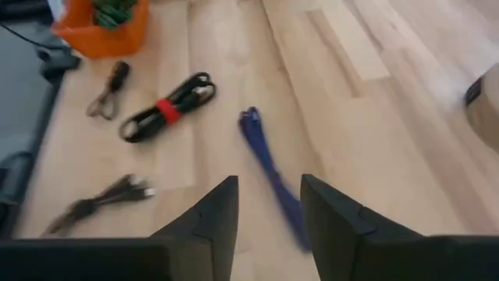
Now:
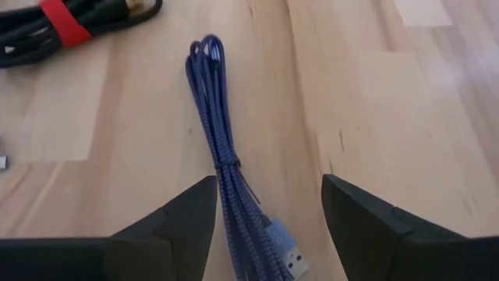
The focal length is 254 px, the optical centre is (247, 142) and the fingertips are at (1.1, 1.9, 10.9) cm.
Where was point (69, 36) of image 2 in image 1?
[169, 118]
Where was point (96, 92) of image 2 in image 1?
[190, 147]
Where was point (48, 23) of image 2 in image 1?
[158, 114]
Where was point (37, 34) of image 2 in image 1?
[150, 122]
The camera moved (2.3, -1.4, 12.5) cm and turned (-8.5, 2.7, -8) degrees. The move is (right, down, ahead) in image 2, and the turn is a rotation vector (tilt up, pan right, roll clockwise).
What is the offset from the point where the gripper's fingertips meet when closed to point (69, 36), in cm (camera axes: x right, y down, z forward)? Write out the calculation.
Same point in image 1: (169, 118)
Lens distortion: small
Without the rotation = (169, 118) rotated by (8.5, -2.7, 8) degrees = (160, 66)
Shift in x = 160 − 69 = 91 px
Pixels from centre = 160 − 247 = -87 px
Depth = (focal length × move right − pixels from centre × move ahead) ÷ shift = (254 × 2.3 − (-87) × 12.5) ÷ 91 = (584.2 − (-1087.5)) ÷ 91 = 1671.7 ÷ 91 = 18.4 cm
Right of the camera ≈ -13.1 cm
Down from the camera ≈ -7.8 cm
From the fingertips = (right, down, depth) − fingertips = (-13.1, -7.8, 18.4) − (1.1, 1.9, 10.9) = (-14.2, -9.7, 7.5) cm
Would closing now pinch that exact spot? no
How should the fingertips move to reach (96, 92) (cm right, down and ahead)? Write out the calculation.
Same point in image 1: (190, 147)
Lens distortion: small
Without the rotation = (190, 147) rotated by (8.5, -2.7, 8) degrees = (179, 100)
Shift in x = 179 − 96 = 83 px
Pixels from centre = 179 − 247 = -68 px
Depth = (focal length × move right − pixels from centre × move ahead) ÷ shift = (254 × 2.3 − (-68) × 12.5) ÷ 83 = (584.2 − (-850)) ÷ 83 = 1434.2 ÷ 83 = 17.3 cm
Right of the camera ≈ -10.5 cm
Down from the camera ≈ -3.4 cm
From the fingertips = (right, down, depth) − fingertips = (-10.5, -3.4, 17.3) − (1.1, 1.9, 10.9) = (-11.6, -5.3, 6.4) cm
Would closing now pinch that exact spot? no
